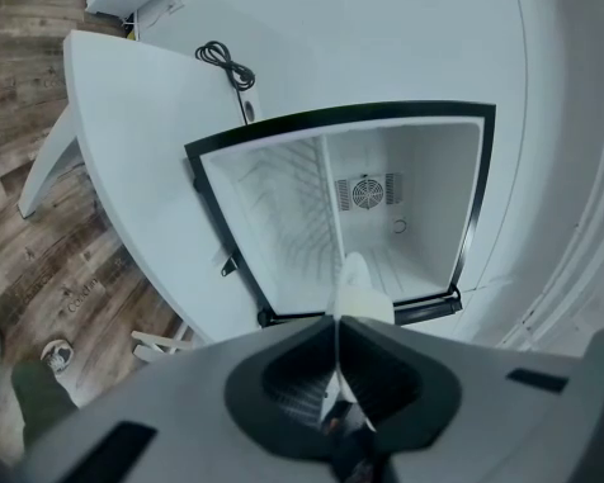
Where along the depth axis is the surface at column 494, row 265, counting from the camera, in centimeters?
Around 112.5 centimeters
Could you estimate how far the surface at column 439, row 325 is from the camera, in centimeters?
Around 165.0 centimeters
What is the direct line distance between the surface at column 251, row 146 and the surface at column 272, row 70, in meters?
Around 0.630 meters
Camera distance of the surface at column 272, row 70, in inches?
Around 22.8 inches
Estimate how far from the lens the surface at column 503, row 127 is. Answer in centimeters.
Around 56.1 centimeters
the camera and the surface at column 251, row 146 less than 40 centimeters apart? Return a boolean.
True
